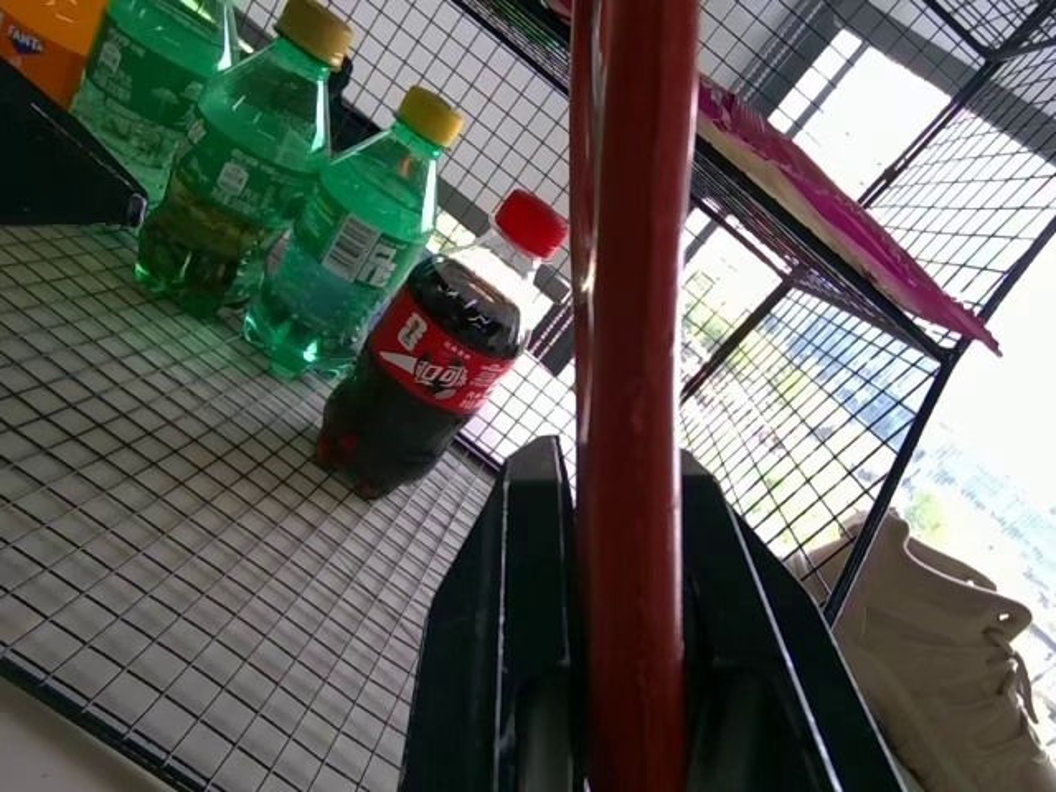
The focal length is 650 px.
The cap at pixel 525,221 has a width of three centimetres.
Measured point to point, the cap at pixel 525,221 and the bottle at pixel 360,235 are eight centimetres apart.
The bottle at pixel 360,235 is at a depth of thirty centimetres.
